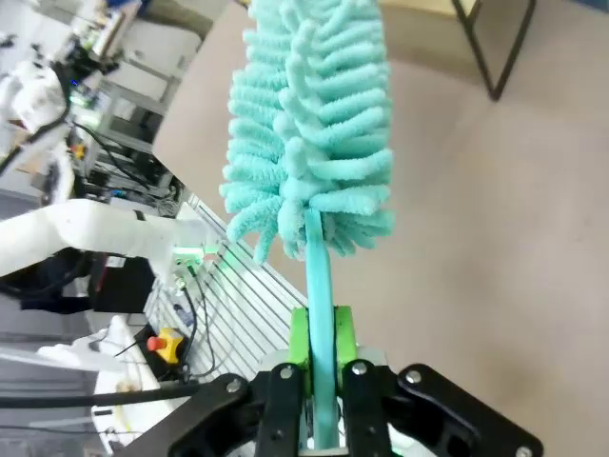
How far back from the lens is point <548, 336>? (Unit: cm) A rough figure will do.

30

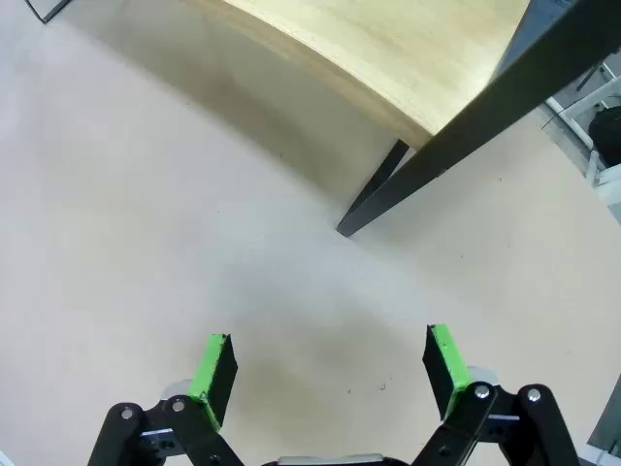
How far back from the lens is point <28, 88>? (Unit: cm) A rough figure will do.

24

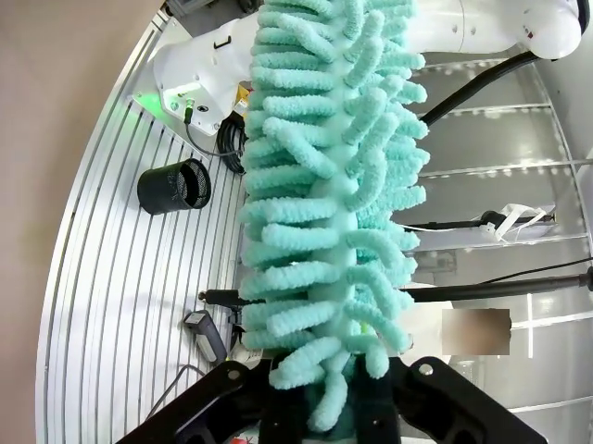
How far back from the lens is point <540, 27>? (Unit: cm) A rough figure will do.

31

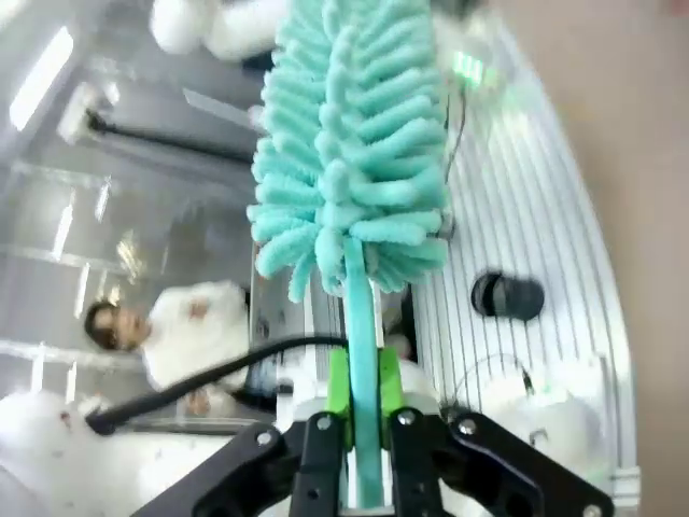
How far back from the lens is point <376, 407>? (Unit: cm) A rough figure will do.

12

